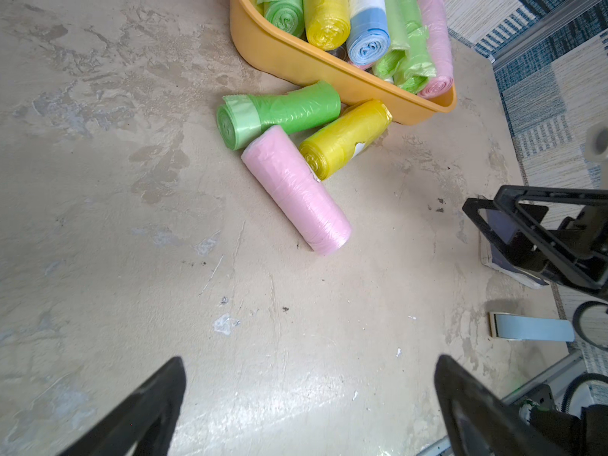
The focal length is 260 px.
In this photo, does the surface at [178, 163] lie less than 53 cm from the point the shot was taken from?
yes
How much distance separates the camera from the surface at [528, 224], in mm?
about 208 mm
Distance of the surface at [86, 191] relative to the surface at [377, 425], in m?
about 0.358 m
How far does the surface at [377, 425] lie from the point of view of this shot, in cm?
about 29.1 cm
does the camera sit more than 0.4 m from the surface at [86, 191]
no
